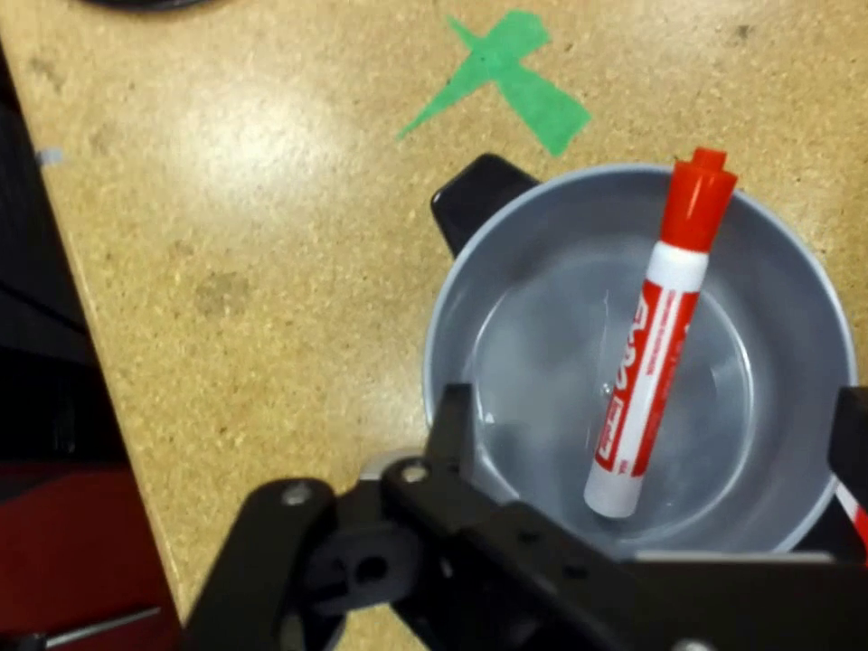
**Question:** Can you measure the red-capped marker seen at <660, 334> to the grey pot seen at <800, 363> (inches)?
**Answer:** about 2.4 in

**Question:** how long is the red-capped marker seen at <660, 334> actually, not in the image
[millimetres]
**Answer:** about 119 mm

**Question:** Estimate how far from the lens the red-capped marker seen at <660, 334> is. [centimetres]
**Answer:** about 19.5 cm

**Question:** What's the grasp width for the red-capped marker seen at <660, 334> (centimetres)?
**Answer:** about 1.6 cm

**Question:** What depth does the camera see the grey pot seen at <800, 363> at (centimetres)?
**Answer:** about 22.2 cm

